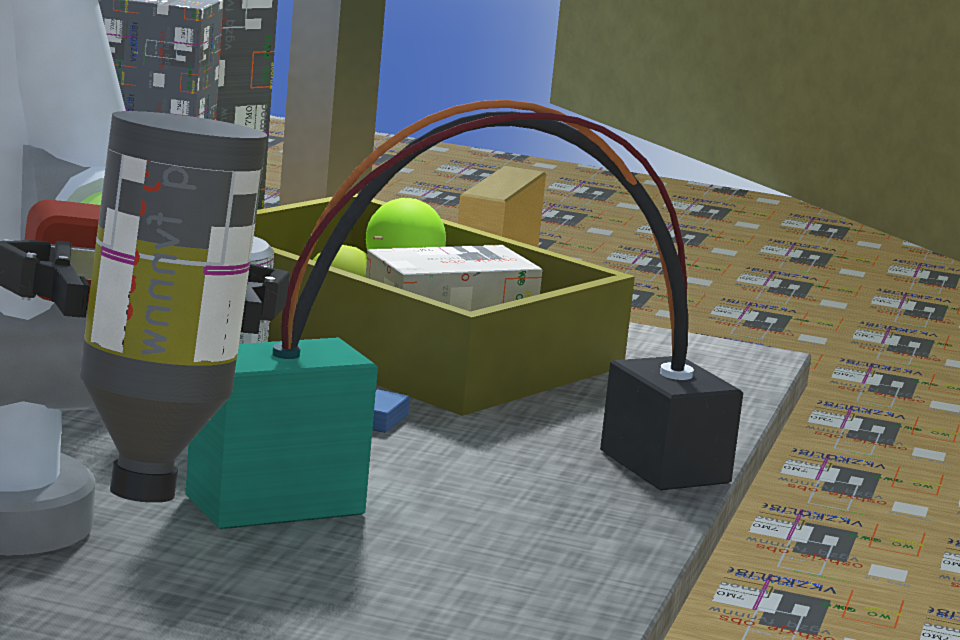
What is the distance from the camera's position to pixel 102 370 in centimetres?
100.7

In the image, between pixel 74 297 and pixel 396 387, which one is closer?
pixel 74 297

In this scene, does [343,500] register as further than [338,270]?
No

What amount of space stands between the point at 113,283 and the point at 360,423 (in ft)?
1.393

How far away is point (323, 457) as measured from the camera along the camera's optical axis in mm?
1402

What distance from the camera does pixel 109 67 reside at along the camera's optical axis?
4.160 feet

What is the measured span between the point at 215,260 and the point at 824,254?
4.737 metres

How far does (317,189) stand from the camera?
3554 millimetres

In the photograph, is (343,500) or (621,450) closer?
(343,500)

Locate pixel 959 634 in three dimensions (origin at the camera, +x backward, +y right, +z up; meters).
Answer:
(-3.425, 0.730, -0.479)

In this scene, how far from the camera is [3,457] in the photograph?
1.312 m

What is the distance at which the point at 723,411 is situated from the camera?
5.008 ft

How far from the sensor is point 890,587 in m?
3.578

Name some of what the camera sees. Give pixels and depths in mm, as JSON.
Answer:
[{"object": "block", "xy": [389, 410], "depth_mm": 1583}]

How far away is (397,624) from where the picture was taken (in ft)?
4.185

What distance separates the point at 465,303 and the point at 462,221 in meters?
2.577

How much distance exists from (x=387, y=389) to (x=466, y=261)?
132 mm

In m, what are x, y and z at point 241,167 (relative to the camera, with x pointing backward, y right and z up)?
(-0.997, -0.106, 0.068)
